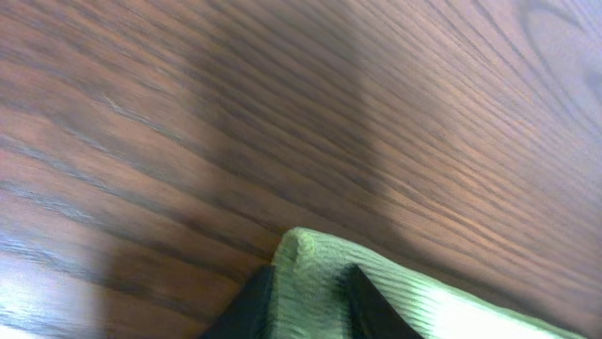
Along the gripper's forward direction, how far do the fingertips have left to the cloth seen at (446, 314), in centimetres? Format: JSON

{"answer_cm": 2.2}

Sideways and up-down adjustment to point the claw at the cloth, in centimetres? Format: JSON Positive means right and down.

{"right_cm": 6.4, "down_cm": 4.4}

